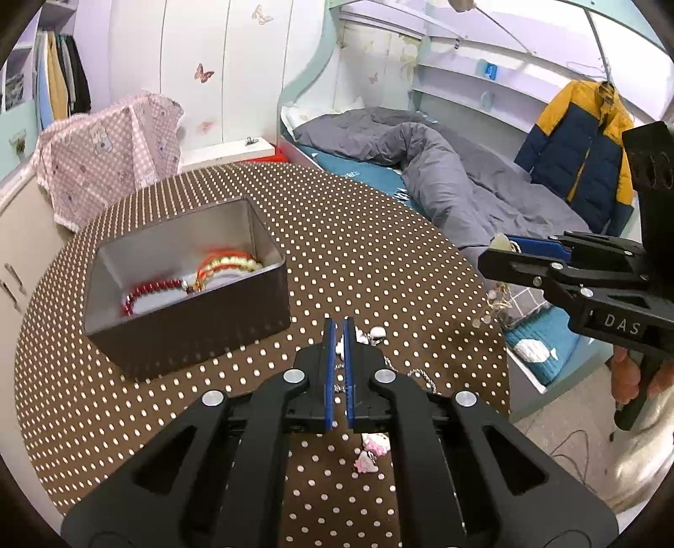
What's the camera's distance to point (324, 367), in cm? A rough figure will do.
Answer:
That's 8 cm.
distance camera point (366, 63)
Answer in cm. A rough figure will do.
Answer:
Somewhere near 148 cm.
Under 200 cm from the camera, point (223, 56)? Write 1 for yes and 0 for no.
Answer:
1
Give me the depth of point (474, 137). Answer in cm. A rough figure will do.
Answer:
Point (474, 137) sits about 147 cm away.
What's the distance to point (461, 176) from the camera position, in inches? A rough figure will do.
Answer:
Roughly 31 in from the viewpoint.
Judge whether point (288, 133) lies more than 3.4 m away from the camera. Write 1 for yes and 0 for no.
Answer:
0
